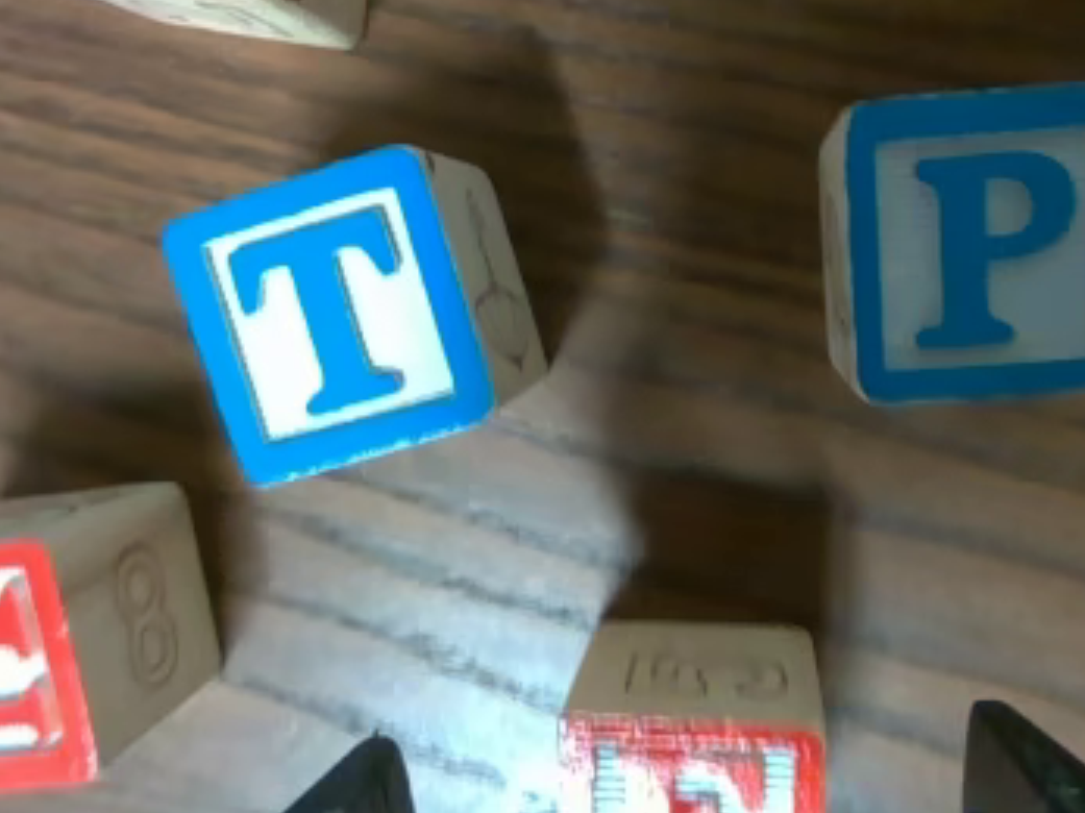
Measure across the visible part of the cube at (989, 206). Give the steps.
Physical size ≈ 3.0 cm
Opposite edges: (983, 92), (999, 395)
Size in the image = √((999 − 983)² + (395 − 92)²) = 303 px
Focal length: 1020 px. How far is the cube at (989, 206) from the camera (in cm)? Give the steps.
Depth = focal length × physical size ÷ size in the image = 1020 × 3.0 ÷ 303 = 10.1 cm
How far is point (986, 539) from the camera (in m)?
0.136
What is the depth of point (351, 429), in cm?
10.9
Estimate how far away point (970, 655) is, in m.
0.139
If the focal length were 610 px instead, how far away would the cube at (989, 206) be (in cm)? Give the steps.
Depth = focal length × physical size ÷ size in the image = 610 × 3.0 ÷ 303 = 6.0 cm
